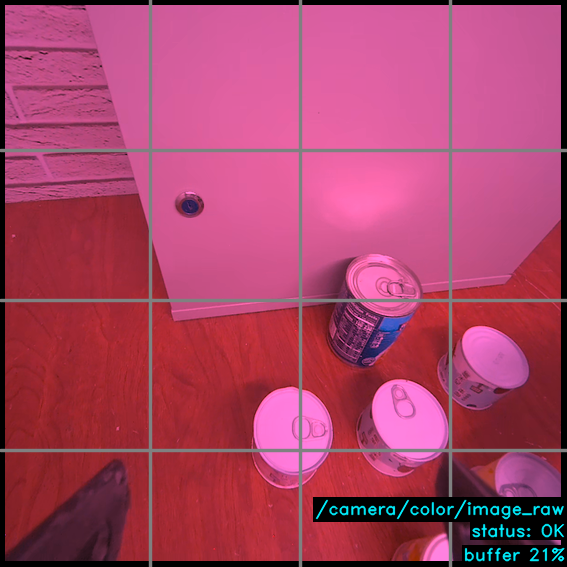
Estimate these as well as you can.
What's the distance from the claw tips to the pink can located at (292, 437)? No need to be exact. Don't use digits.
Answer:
Eight inches
